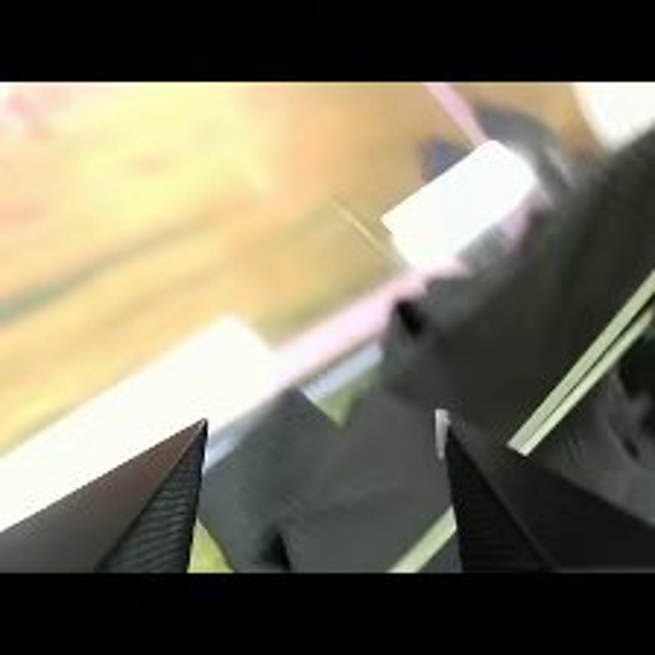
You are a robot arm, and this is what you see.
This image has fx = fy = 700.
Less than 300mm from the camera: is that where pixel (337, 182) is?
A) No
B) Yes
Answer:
A
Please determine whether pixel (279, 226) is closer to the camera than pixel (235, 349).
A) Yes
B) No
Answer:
B
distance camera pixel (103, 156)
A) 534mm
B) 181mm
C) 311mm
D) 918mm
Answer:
A
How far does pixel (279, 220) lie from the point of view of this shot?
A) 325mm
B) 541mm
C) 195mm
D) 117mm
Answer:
B
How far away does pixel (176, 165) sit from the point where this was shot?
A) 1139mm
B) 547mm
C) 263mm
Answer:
B
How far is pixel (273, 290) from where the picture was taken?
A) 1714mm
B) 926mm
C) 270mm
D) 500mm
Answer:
D
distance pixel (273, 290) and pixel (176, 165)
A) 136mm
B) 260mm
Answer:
A
